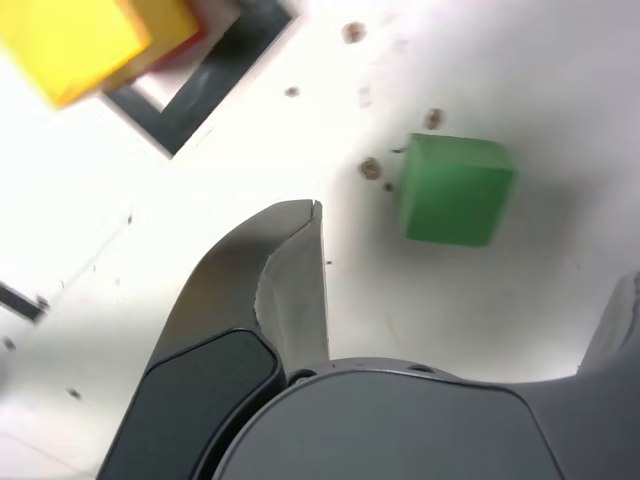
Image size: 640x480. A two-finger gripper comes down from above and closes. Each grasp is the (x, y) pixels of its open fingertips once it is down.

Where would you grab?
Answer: [[360, 174], [529, 183]]

